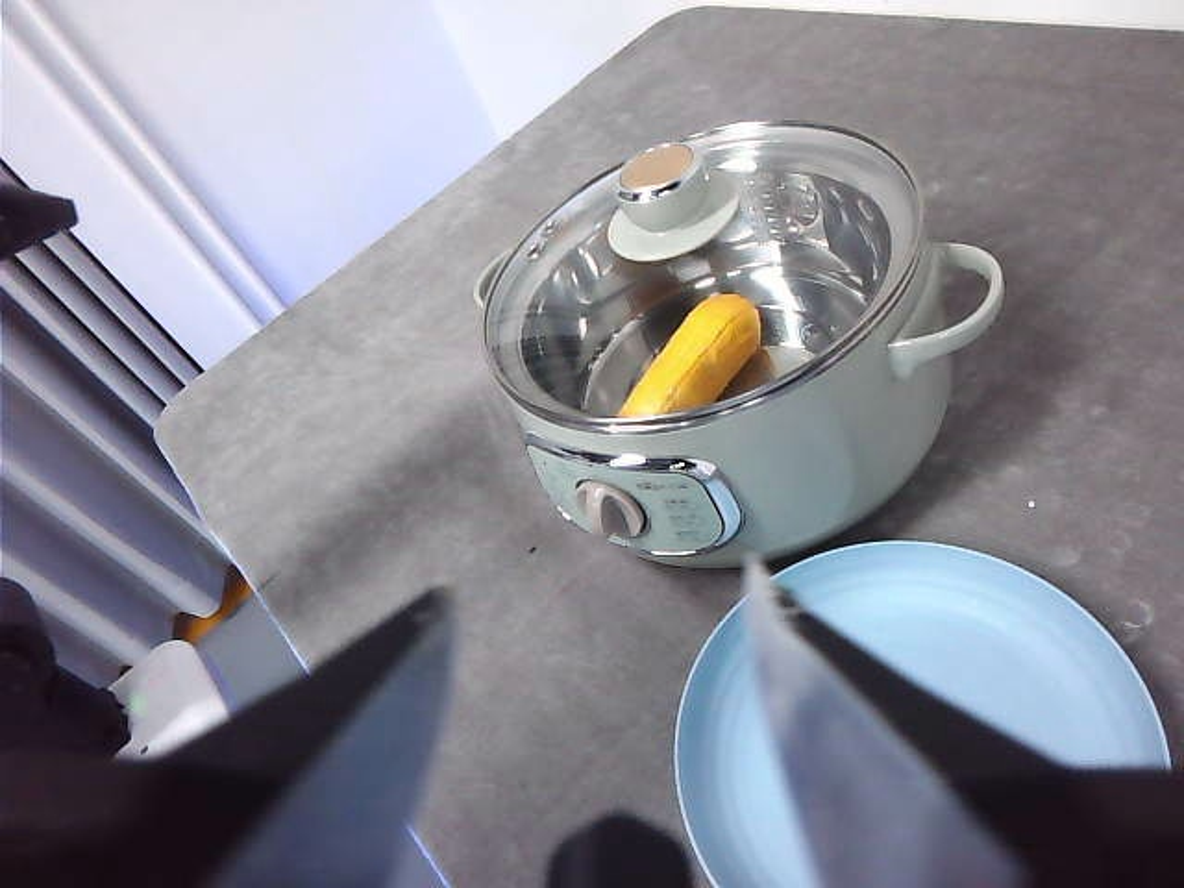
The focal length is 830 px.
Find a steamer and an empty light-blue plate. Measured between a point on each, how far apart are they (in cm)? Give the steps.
Steamer: at (813, 446), depth ≈ 38.7 cm
Empty light-blue plate: at (981, 648), depth ≈ 38.8 cm
Difference in the image plane ≈ 12.2 cm
Depth difference = 38.8 - 38.7 = 0.1 cm
Distance = √(difference in the image plane² + depth difference²) = √(12.2² + 0.1²) = 12.2 cm
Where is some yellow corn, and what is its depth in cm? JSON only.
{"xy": [689, 356], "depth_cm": 47.5}
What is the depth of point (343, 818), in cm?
8.8
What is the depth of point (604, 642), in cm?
47.0
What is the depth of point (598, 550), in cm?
51.5
